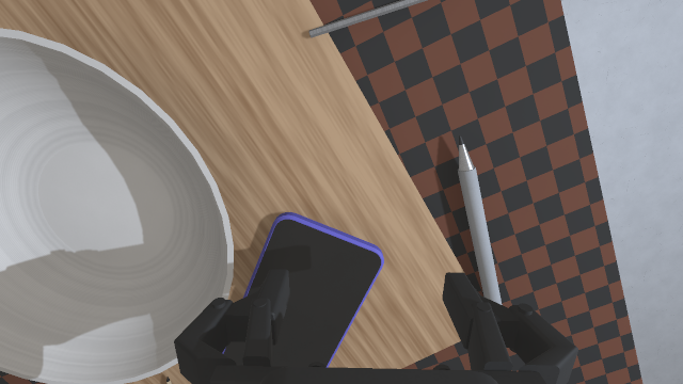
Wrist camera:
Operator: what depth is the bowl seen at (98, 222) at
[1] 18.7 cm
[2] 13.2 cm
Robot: 1
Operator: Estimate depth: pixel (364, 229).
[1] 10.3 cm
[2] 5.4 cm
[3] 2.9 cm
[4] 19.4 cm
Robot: 4
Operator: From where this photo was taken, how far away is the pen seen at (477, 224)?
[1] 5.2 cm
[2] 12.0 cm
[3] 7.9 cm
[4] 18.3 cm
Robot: 4
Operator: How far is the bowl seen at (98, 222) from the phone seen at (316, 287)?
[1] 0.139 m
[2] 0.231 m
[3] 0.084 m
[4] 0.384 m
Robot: 1
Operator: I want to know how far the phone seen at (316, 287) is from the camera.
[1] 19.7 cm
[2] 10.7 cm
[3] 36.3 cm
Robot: 1
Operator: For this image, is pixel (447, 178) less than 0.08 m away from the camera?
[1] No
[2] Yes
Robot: 1
